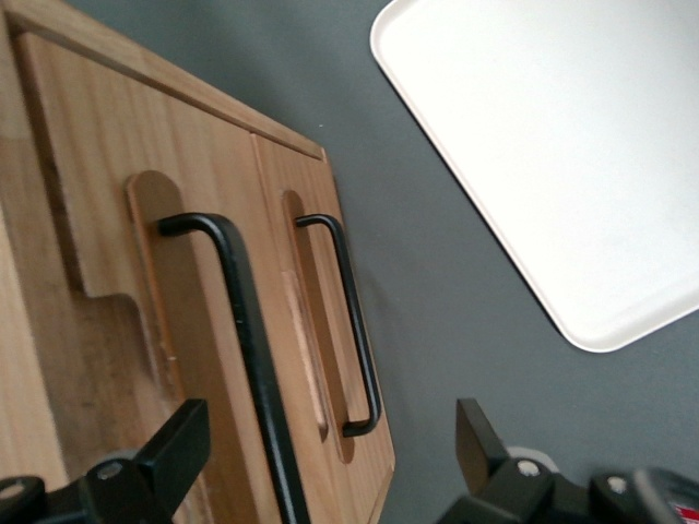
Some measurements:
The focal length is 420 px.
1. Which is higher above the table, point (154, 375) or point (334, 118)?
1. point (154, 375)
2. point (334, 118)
1
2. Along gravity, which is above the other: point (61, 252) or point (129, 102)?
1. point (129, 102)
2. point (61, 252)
2
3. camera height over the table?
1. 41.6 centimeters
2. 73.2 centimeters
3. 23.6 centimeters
1
